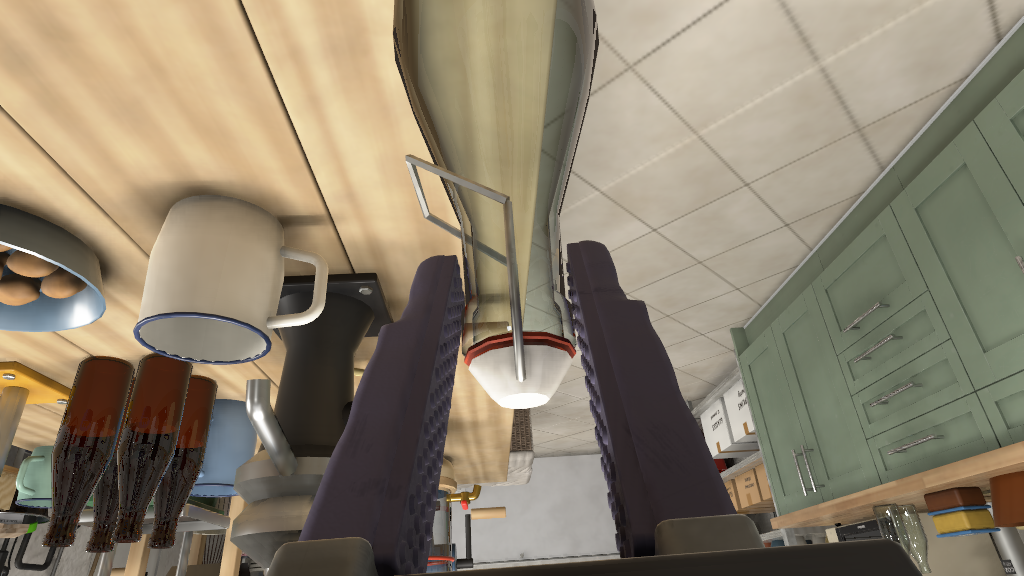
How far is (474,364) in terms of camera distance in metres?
0.14

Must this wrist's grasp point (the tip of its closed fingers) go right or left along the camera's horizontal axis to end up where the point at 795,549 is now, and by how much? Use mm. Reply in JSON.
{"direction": "right", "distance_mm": 28}

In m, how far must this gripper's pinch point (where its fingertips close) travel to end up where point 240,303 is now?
0.35

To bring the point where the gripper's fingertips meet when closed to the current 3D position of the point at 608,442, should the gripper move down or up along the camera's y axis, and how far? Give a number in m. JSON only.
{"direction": "down", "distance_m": 0.029}

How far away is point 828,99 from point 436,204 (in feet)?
4.68

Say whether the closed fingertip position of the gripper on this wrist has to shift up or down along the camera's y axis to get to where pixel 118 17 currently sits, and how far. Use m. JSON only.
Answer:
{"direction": "up", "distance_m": 0.152}

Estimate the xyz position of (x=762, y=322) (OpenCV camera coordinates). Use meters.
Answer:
(1.140, 0.157, 2.651)

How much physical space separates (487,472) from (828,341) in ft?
4.29

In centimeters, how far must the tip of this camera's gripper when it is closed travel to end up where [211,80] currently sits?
31.6

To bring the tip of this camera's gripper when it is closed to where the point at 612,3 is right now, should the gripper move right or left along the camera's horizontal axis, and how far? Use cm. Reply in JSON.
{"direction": "right", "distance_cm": 21.4}

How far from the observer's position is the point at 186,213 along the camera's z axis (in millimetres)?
469

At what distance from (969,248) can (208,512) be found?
180.7 centimetres

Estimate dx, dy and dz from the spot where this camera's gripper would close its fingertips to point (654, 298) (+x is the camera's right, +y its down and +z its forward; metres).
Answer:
(0.612, 0.049, 2.336)

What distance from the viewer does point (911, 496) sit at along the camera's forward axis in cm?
171.3

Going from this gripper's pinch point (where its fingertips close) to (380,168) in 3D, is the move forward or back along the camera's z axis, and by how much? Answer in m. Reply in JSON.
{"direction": "forward", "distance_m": 0.296}

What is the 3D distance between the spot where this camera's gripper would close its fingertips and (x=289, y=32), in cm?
27.3

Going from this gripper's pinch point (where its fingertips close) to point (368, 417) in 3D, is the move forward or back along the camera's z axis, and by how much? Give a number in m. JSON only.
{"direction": "back", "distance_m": 0.066}

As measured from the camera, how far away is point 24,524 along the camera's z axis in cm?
279.2

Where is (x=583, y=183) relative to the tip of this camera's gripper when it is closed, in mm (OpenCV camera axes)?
(218, -315, 1610)

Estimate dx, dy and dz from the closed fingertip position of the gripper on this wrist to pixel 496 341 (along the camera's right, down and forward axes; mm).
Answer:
(-4, 17, -29)
